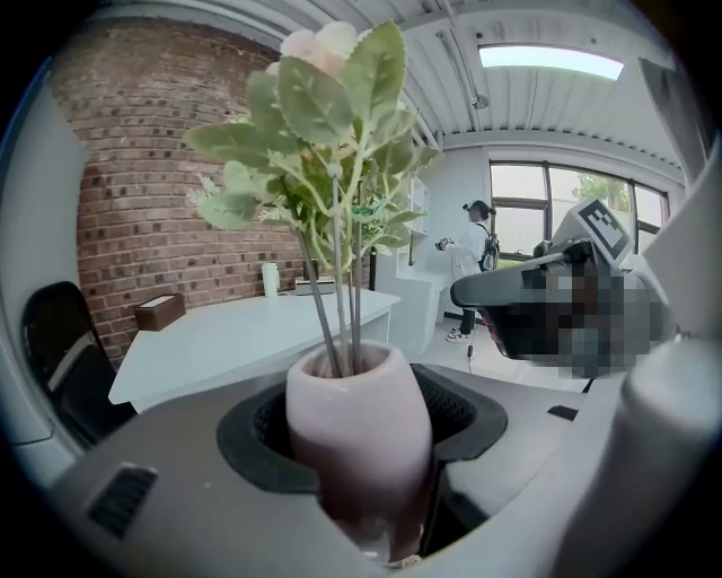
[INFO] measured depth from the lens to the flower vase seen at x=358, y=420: 58 millimeters
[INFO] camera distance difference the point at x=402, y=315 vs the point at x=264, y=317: 1047 millimeters
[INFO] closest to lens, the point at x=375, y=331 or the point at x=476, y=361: The point at x=375, y=331
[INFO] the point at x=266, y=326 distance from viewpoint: 581 millimeters
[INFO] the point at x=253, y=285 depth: 908 millimeters
